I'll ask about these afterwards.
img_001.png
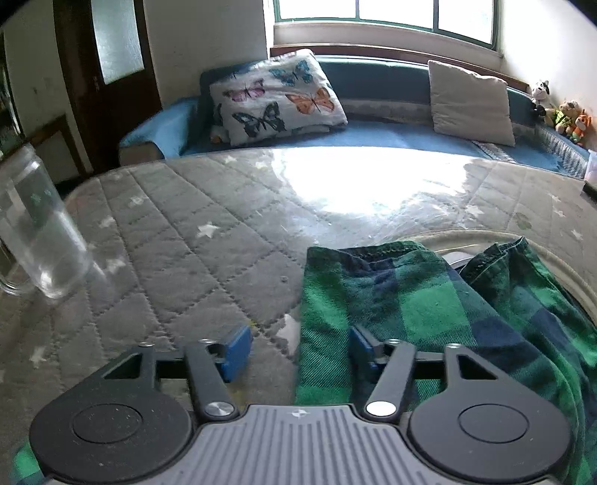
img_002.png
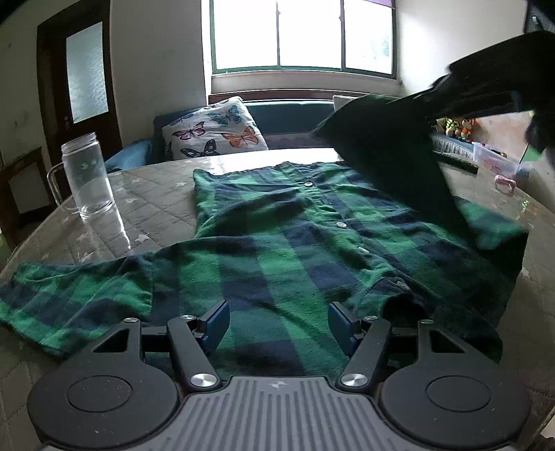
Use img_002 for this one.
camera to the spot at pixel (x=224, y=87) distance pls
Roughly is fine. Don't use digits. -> two hundred seventeen centimetres
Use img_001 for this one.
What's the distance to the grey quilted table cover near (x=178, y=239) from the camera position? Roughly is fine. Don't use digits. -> twenty-five centimetres
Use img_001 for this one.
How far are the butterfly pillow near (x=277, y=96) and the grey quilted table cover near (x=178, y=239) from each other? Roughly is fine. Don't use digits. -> one hundred twenty-three centimetres
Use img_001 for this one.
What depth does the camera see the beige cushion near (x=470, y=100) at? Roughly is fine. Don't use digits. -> one hundred twenty-three centimetres
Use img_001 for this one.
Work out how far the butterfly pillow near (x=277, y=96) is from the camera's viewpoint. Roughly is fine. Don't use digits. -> one hundred nineteen centimetres
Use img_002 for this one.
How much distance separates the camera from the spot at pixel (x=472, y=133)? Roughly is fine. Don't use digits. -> one hundred fifty-three centimetres
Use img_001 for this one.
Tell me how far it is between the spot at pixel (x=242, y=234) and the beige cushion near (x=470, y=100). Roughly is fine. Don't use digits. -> one hundred seventy-three centimetres
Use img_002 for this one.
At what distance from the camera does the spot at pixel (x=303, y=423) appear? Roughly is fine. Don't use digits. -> five centimetres
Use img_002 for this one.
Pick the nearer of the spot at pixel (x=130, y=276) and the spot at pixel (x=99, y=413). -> the spot at pixel (x=99, y=413)
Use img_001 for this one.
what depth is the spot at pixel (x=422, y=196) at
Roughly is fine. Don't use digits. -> twenty-eight centimetres
